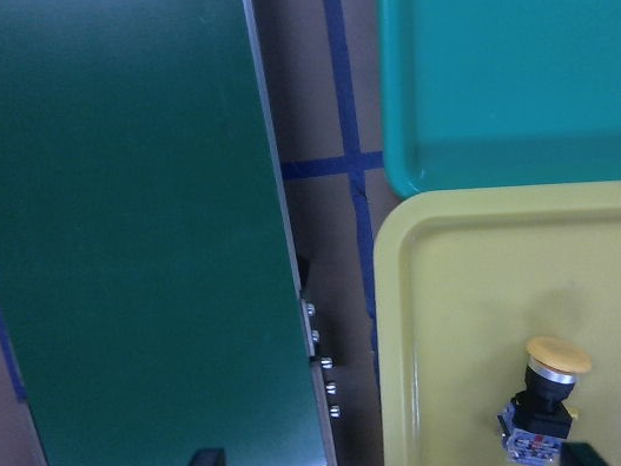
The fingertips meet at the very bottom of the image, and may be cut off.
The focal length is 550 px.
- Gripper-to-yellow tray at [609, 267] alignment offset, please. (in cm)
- 14.8 centimeters to the right and 3.4 centimeters up
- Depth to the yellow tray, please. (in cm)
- 33.8 centimeters
